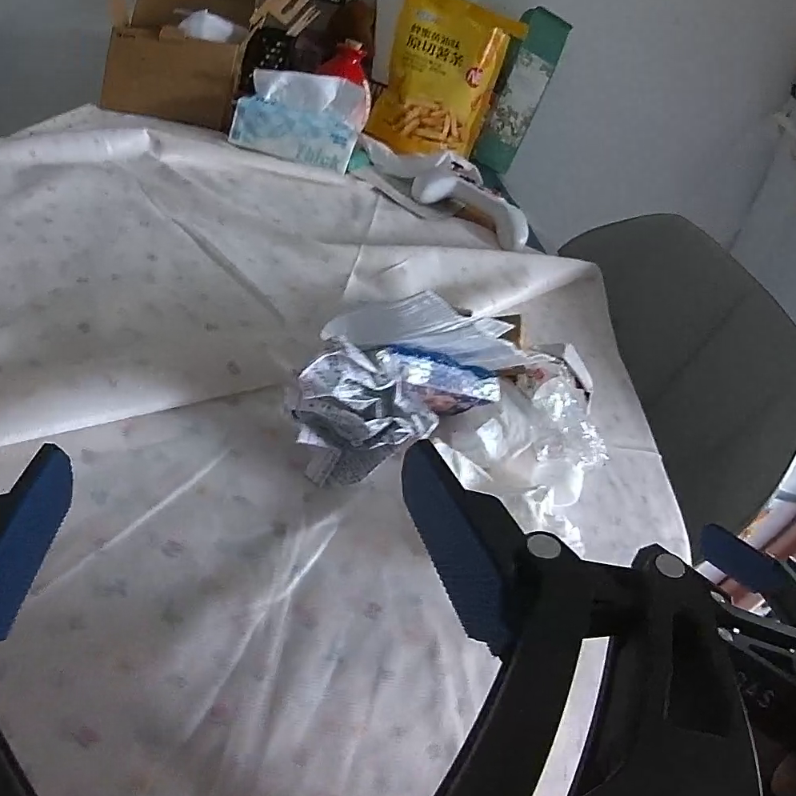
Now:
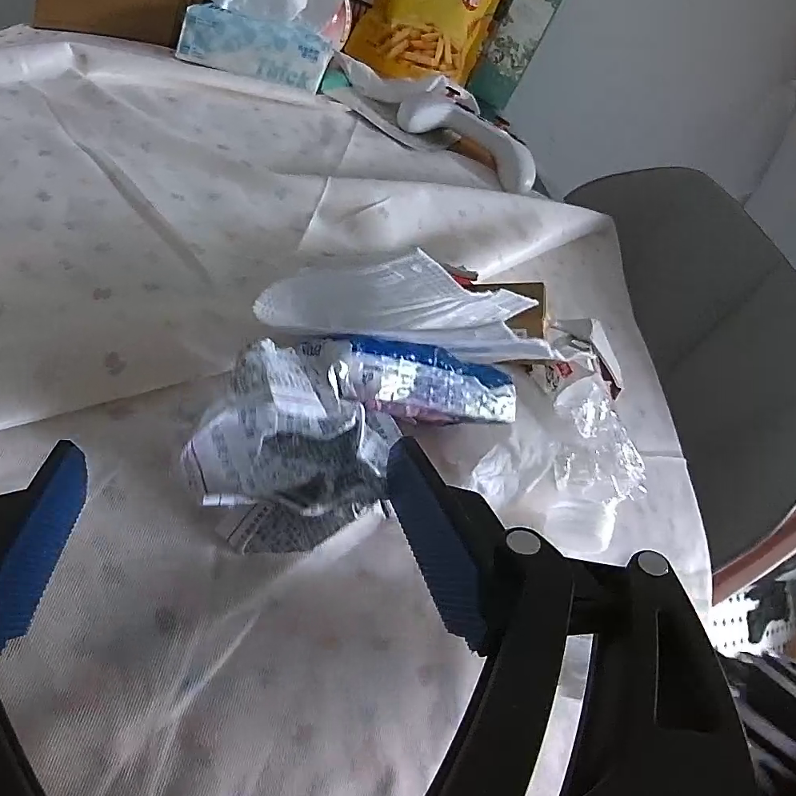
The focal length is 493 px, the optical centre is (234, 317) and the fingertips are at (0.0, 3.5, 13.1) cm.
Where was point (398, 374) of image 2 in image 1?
[419, 368]
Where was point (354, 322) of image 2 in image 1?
[389, 338]
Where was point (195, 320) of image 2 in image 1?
[280, 343]
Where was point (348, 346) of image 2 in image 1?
[387, 352]
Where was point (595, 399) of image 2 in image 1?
[561, 393]
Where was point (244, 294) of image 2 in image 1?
[310, 328]
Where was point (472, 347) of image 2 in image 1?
[466, 351]
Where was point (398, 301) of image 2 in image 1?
[416, 326]
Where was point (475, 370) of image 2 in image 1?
[470, 367]
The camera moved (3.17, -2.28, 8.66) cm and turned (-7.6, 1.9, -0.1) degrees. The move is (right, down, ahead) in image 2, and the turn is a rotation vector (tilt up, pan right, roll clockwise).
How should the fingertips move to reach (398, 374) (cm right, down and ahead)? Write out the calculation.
Match in image 1: (419, 368)
Lens distortion: small
With the camera's turn undone = (419, 368) rotated by (7.6, -1.9, 0.1) degrees = (400, 303)
Disparity in y = 303 - 374 = -71 px
Pixels from centre = 303 - 317 = -14 px
Depth = (focal length * move down - pixels from centre * move ahead) / disparity = (493 * (-2.28) - (-14) * 8.66) / (-71) = (-1124.04 - (-121.24)) / (-71) = -1002.8 / (-71) = 14.1 cm
Right of the camera ≈ 4.9 cm
Down from the camera ≈ 1.7 cm
Offset = (right, down, depth) - fingertips = (4.9, 1.7, 14.1) - (0.0, 3.5, 13.1) = (4.9, -1.8, 1.0) cm
Would closing now pinch that exact spot? maybe
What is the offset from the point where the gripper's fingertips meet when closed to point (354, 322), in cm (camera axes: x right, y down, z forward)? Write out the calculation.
Match in image 1: (389, 338)
Lens distortion: small
With the camera's turn undone = (389, 338) rotated by (7.6, -1.9, 0.1) degrees = (372, 273)
Disparity in y = 273 - 322 = -49 px
Pixels from centre = 273 - 317 = -44 px
Depth = (focal length * move down - pixels from centre * move ahead) / disparity = (493 * (-2.28) - (-44) * 8.66) / (-49) = (-1124.04 - (-381.04)) / (-49) = -743 / (-49) = 15.2 cm
Right of the camera = (x - centre x) * depth / focal length = (354 - 234) * 15.2 / 493 = 3.7 cm
Down from the camera = (y - centre y) * depth / focal length = (322 - 317) * 15.2 / 493 = 0.2 cm
Offset = (right, down, depth) - fingertips = (3.7, 0.2, 15.2) - (0.0, 3.5, 13.1) = (3.7, -3.3, 2.1) cm
Would closing now pinch that exact spot? no
